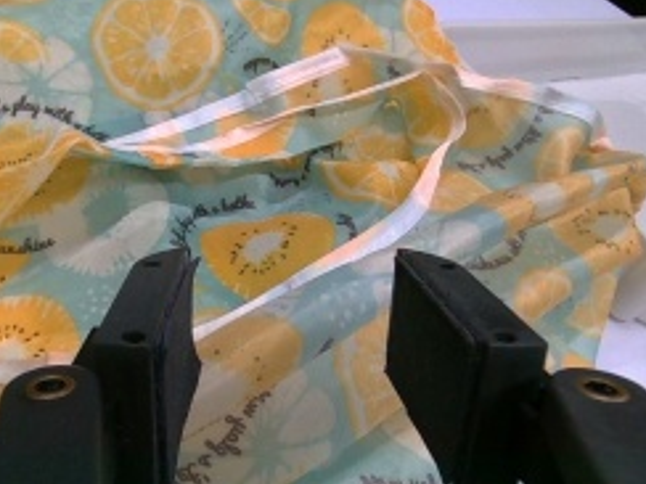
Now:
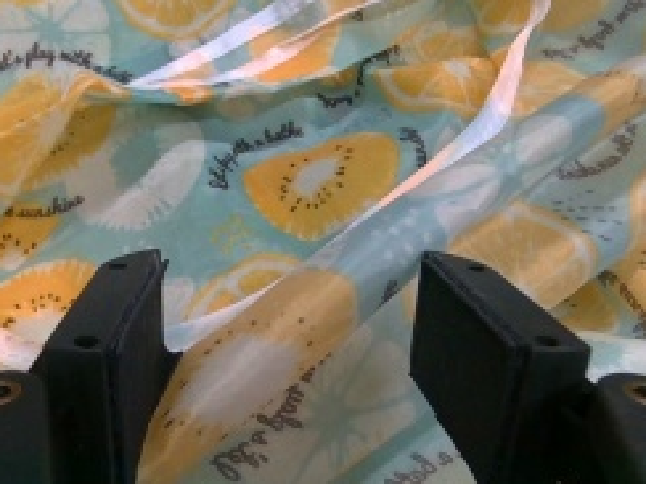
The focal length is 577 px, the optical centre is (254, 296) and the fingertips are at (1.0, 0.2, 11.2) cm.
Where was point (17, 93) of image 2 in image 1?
out of view
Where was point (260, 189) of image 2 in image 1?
[215, 251]
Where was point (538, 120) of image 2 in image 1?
[457, 224]
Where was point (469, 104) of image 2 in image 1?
[395, 200]
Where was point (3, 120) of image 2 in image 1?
out of view
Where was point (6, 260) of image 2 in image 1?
out of view
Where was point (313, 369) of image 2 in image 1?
[256, 404]
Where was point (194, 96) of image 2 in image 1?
[166, 162]
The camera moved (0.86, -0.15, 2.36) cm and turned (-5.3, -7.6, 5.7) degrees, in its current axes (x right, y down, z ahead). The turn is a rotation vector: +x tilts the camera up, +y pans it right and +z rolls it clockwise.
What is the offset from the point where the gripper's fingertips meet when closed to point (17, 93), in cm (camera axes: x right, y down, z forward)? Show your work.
Same point in image 1: out of view, so can't triangulate
Estimated depth ≈ 19.8 cm
Right of the camera = (x - centre x) × depth / focal length = (17 - 254) × 19.8 / 577 = -8.1 cm
Down from the camera = (y - centre y) × depth / focal length = (93 - 296) × 19.8 / 577 = -7.0 cm
From the fingertips = (right, down, depth) - fingertips = (-8.1, -7.0, 19.8) - (1.0, 0.2, 11.2) = (-9.1, -7.2, 8.6) cm
Would closing now pinch that exact spot? no
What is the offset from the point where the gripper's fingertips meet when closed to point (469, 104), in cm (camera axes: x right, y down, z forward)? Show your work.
Same point in image 1: (395, 200)
Lens distortion: small, but the point shifts too little to triangulate reliably
Estimated depth ≈ 18.7 cm
Right of the camera = (x - centre x) × depth / focal length = (469 - 254) × 18.7 / 577 = 7.0 cm
Down from the camera = (y - centre y) × depth / focal length = (104 - 296) × 18.7 / 577 = -6.2 cm
From the fingertips = (right, down, depth) - fingertips = (7.0, -6.2, 18.7) - (1.0, 0.2, 11.2) = (6.0, -6.4, 7.5) cm
Would closing now pinch that exact spot? no
